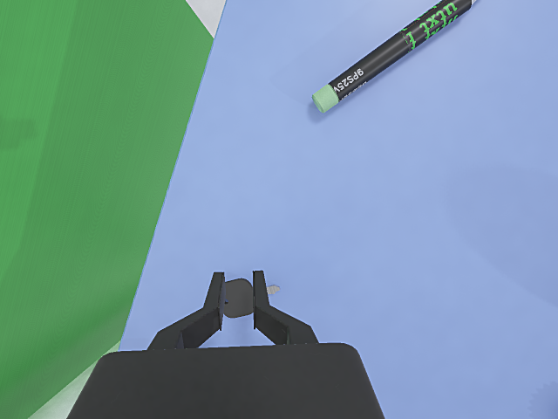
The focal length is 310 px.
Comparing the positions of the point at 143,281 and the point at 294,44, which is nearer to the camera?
the point at 294,44

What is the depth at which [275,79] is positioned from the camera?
20.9cm

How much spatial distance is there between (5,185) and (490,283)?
1.309ft

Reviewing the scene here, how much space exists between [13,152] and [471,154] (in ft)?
1.21

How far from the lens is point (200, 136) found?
0.717 feet

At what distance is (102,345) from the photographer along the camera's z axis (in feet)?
1.90

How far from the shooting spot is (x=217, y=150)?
0.22 m

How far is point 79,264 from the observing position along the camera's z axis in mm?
422

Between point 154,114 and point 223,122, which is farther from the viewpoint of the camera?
point 154,114

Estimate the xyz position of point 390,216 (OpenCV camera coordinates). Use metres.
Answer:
(0.072, 0.004, 0.210)

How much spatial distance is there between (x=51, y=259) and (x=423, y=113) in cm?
42.0

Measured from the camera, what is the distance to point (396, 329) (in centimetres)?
21.7

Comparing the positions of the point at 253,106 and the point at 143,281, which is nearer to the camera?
the point at 253,106

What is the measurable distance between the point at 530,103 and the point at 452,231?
0.285 ft

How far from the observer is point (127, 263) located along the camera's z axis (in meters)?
0.56

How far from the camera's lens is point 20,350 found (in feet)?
1.21

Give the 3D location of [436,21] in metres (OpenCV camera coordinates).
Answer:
(0.089, -0.107, 0.183)
